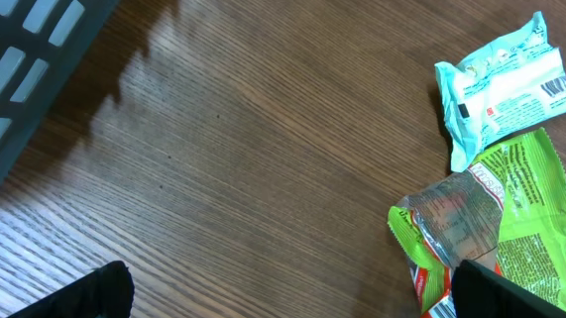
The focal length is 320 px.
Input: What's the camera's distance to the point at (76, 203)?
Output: The depth is 22.9 cm.
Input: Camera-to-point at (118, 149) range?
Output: Its depth is about 23.2 cm.
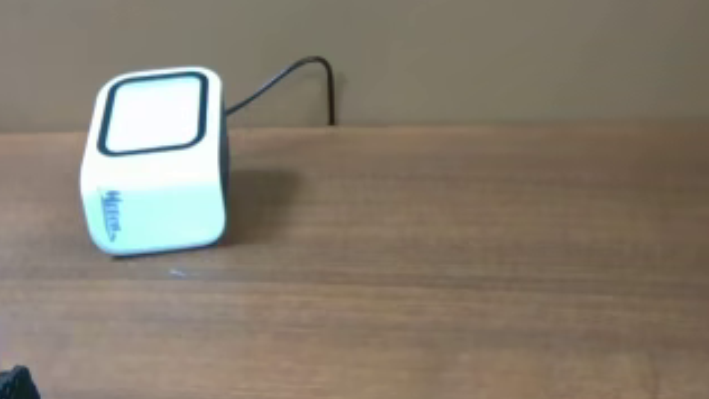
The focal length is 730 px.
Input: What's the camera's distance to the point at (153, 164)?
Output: The depth is 46.8 cm.
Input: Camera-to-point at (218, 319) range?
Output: Its depth is about 42.4 cm.
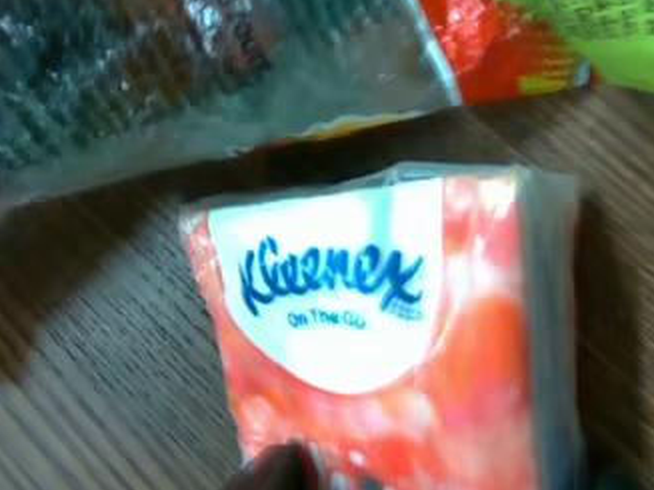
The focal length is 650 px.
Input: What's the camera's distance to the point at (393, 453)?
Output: The depth is 7.7 cm.
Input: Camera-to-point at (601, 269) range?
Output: Its depth is about 9.2 cm.
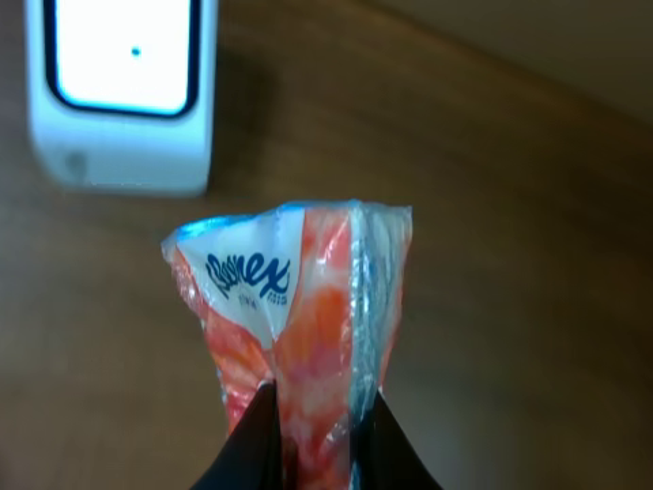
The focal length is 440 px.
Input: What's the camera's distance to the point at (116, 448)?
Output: The depth is 25.4 cm.
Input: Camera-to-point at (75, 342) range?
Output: Its depth is about 25.5 cm.
